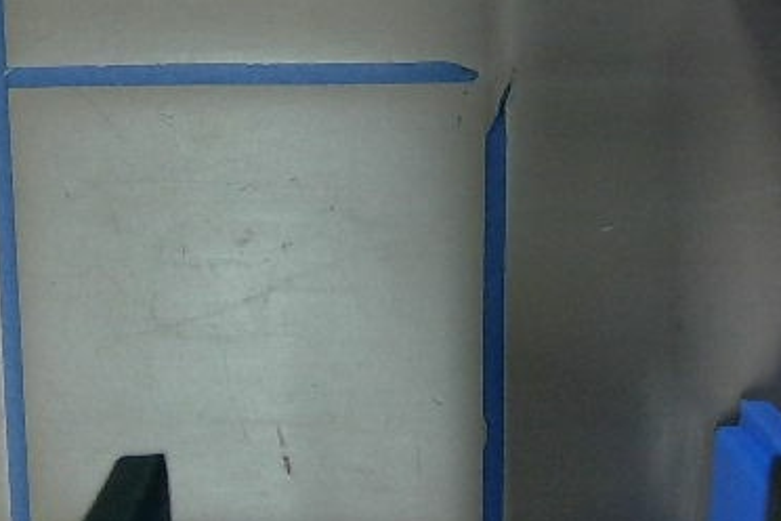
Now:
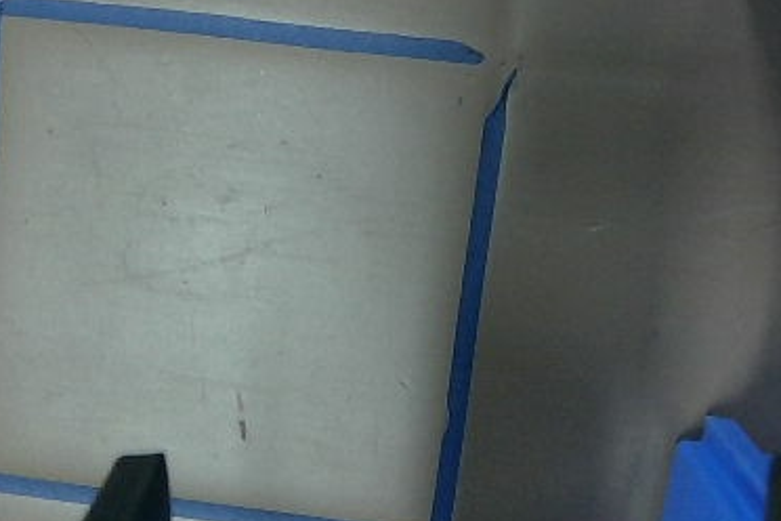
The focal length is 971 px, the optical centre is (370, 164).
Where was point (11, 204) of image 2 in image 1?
[38, 270]
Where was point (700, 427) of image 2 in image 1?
[736, 412]
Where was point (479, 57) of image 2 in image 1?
[473, 75]
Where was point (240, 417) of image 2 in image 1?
[283, 452]
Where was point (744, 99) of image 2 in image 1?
[738, 85]
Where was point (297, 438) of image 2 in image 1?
[340, 466]
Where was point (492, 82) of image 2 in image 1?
[489, 98]
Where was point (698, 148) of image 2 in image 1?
[699, 138]
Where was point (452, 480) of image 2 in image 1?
[497, 491]
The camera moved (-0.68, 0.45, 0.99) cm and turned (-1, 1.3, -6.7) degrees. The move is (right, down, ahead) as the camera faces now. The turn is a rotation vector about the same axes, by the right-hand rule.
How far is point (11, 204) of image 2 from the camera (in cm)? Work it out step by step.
Same point in image 1: (38, 270)
Lens distortion: small
With the camera's turn undone = (38, 270) rotated by (1, -1.3, 6.7) degrees = (5, 213)
Disparity in y = 213 − 204 = 9 px, too small to triangulate
Estimated depth ≈ 47.5 cm
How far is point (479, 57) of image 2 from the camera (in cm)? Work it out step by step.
Same point in image 1: (473, 75)
Lens distortion: small
With the camera's turn undone = (473, 75) rotated by (1, -1.3, 6.7) degrees = (462, 69)
Disparity in x = 462 − 479 = -17 px
Pixels from centre = 462 − 370 = 92 px
Depth = (focal length × move right − pixels from centre × move ahead) / disparity = (971 × (-0.68) − 92 × 0.99) / (-17) = (-660.28 − 91.08) / (-17) = -751.36 / (-17) = 44.2 cm
